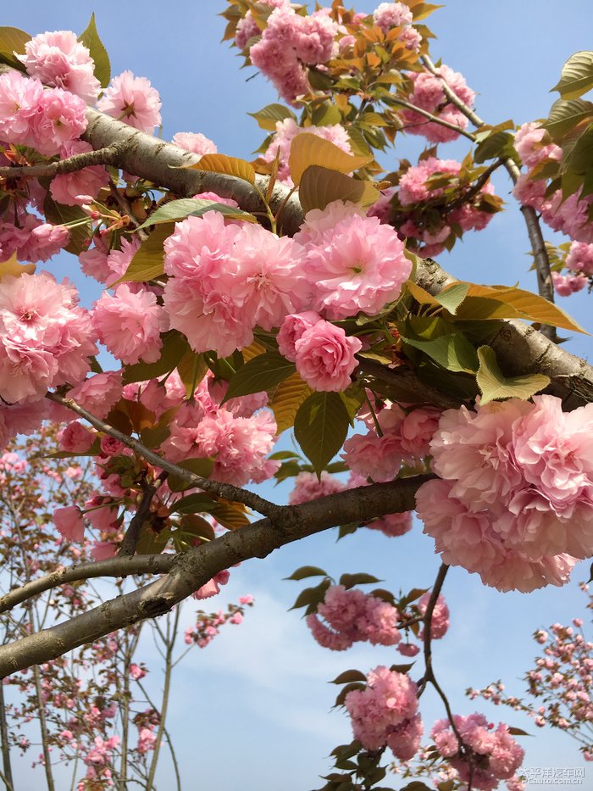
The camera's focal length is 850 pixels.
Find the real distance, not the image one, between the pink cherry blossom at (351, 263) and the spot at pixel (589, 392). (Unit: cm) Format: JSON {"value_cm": 13.6}
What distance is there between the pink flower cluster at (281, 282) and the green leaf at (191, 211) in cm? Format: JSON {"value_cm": 6.4}
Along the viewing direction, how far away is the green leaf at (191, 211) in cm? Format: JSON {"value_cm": 39.3}
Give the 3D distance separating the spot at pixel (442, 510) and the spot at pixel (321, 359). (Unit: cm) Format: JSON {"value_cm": 9.4}
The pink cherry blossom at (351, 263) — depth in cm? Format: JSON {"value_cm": 36.2}
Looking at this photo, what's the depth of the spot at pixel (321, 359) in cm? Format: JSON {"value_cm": 35.5}
